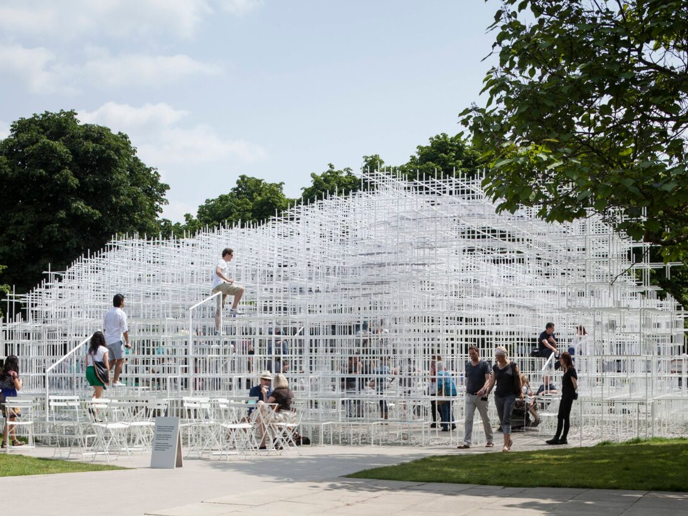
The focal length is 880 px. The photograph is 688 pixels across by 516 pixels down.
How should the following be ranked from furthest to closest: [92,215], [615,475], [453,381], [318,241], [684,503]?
1. [92,215]
2. [318,241]
3. [453,381]
4. [615,475]
5. [684,503]

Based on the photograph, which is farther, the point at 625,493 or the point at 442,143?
the point at 442,143

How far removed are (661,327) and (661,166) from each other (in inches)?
481

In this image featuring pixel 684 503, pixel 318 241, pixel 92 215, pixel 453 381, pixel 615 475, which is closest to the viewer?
pixel 684 503

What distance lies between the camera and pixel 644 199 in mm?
10116

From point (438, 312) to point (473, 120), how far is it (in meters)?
4.36

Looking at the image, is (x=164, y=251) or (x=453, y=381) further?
(x=164, y=251)

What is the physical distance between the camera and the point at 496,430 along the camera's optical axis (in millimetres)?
17828

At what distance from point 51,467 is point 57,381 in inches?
247

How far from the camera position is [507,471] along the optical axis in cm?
1115

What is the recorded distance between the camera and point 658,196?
394 inches

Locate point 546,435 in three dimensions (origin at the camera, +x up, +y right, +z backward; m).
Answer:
(-3.42, 3.90, -17.11)

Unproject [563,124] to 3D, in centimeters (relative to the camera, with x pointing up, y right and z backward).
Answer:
(173, 284, -1150)

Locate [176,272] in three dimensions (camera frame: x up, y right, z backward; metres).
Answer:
(-0.35, -4.08, -21.46)

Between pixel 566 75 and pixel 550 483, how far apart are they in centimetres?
501

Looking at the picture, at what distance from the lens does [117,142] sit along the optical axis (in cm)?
3804

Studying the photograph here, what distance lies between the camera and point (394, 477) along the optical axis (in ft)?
35.7

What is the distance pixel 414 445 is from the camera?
1551cm

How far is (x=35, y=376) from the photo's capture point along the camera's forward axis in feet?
61.3

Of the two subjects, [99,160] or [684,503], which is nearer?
[684,503]

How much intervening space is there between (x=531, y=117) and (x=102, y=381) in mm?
8110

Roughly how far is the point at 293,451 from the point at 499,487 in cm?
518

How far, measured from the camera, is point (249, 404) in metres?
14.1
